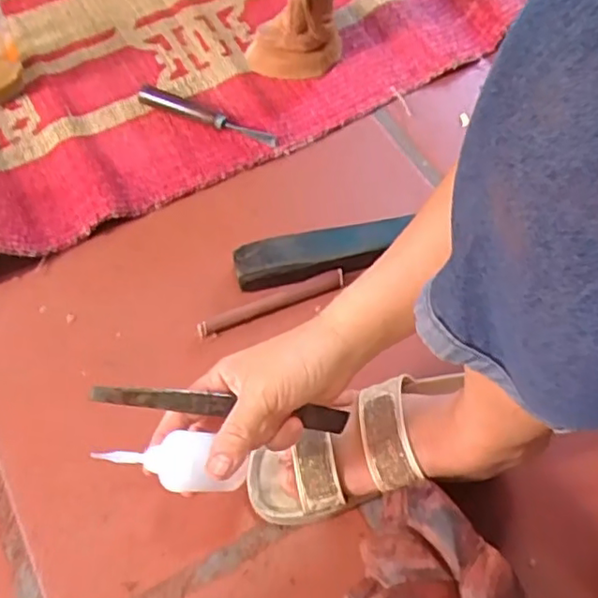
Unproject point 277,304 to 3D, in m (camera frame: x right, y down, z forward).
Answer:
(-0.020, 0.005, 0.597)

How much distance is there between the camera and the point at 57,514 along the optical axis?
0.507 meters

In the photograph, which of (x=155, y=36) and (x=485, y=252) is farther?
(x=155, y=36)

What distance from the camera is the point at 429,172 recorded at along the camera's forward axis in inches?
27.35

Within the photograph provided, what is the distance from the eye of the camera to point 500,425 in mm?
398

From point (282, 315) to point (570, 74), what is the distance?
45.8cm

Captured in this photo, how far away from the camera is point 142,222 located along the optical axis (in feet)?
2.080

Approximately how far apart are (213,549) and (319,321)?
232 millimetres

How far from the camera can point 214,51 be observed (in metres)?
0.759

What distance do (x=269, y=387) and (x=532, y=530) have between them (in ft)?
0.865

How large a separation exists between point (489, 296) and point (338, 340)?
15.1 centimetres

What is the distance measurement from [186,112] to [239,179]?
0.107m

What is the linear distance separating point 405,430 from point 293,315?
179 mm

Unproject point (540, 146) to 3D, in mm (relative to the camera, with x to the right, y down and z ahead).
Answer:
(64, -40, 164)

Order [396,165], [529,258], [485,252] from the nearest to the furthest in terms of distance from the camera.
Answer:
[529,258] → [485,252] → [396,165]

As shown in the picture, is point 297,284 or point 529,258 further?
point 297,284

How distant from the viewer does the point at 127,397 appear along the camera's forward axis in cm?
38.2

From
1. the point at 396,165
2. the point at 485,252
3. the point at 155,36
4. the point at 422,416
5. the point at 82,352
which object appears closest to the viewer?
the point at 485,252

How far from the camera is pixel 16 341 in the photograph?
1.919ft

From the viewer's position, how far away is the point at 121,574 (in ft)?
1.604

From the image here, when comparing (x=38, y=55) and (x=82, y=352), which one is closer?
(x=82, y=352)

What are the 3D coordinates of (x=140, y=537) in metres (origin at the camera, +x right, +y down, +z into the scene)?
(-0.130, 0.195, 0.506)

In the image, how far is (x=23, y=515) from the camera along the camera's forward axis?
504 millimetres
